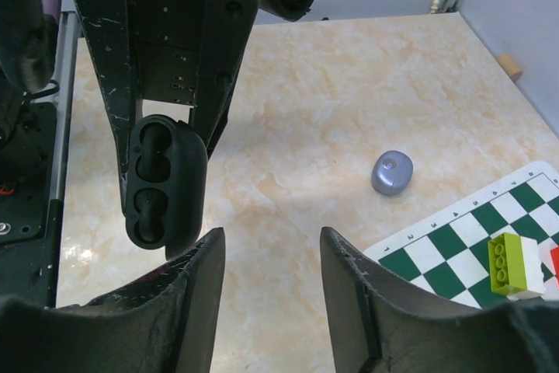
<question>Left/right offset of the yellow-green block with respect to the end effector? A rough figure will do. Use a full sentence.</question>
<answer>Relative to the jaws, the side-to-side position of the yellow-green block is 26cm right.</answer>
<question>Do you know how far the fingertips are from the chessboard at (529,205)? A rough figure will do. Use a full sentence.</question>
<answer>The straight-line distance between the gripper tips and the chessboard is 45cm.</answer>
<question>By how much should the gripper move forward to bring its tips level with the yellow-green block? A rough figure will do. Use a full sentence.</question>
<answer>To be level with the yellow-green block, the gripper must still advance 11cm.</answer>
